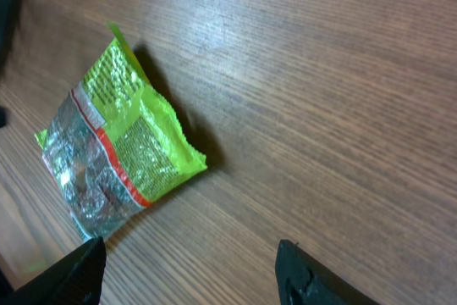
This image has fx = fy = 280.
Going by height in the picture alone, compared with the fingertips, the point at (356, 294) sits lower.
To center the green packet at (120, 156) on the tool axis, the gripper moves 58 mm to the left and 26 mm down.
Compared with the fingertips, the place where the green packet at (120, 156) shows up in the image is higher.
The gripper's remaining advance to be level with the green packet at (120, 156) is 131 mm.
